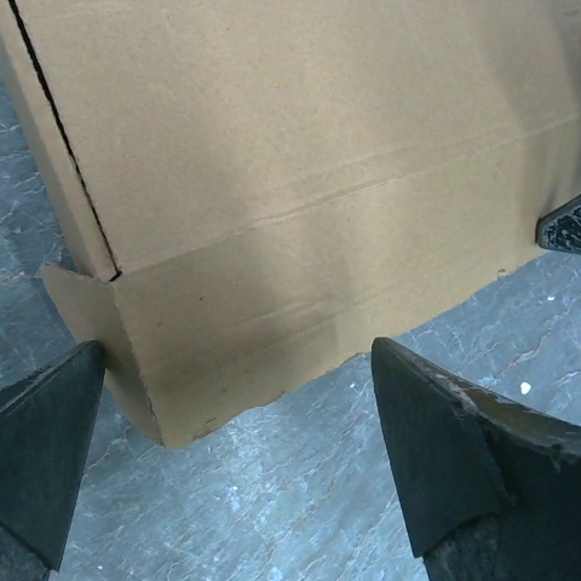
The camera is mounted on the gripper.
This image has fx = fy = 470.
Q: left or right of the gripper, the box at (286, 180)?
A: right
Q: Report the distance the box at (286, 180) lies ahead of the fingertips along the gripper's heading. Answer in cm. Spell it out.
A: three centimetres
